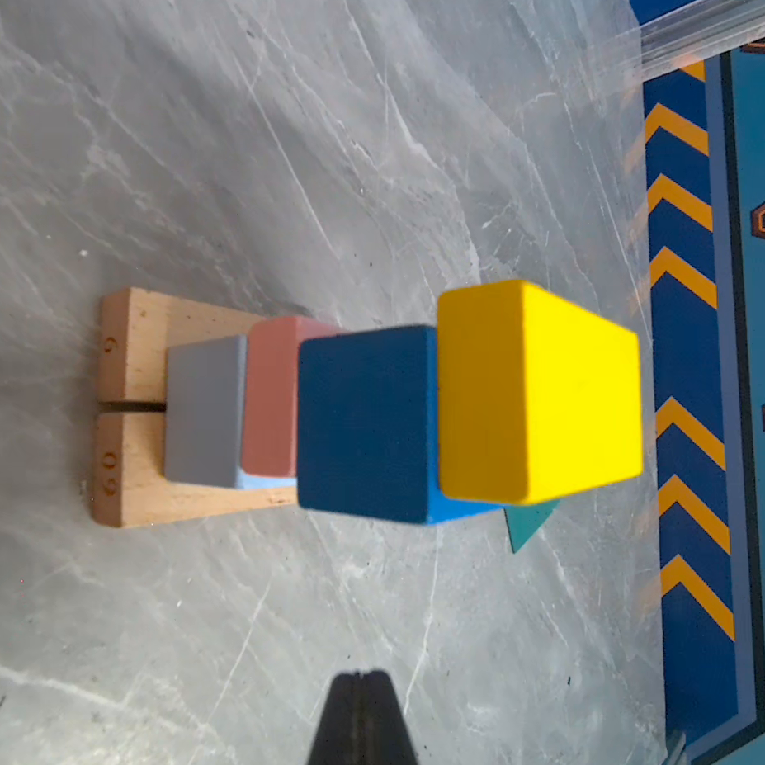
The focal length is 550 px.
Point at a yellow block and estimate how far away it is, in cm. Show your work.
Location: (539, 391)
Edge pixels: (539, 288), (542, 502)
Size in the image = √((542 − 539)² + (502 − 288)²) = 214 px
Actual size ≈ 2.9 cm
Distance = focal length × actual size / size in the image = 550 × 2.9 / 214 = 7.5 cm
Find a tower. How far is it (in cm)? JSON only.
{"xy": [362, 417], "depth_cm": 9.3}
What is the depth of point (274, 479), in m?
0.111
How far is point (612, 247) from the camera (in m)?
0.481
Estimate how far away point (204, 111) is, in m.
0.164
